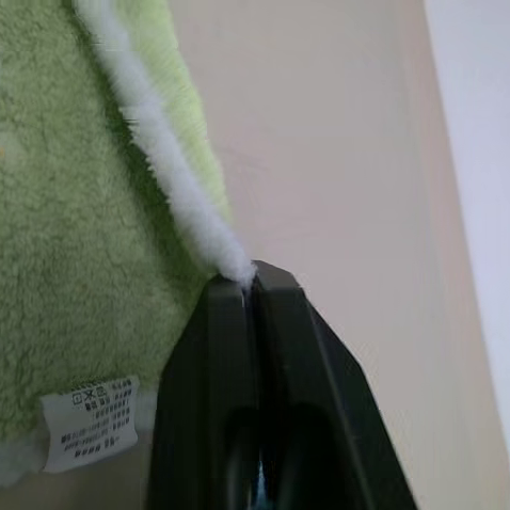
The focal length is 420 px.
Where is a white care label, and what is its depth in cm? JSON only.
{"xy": [89, 423], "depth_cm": 8.9}
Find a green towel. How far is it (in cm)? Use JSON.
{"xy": [177, 181], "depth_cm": 9.5}
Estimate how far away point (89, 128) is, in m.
0.093
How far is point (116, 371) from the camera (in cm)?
9.5
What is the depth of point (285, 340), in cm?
6.7
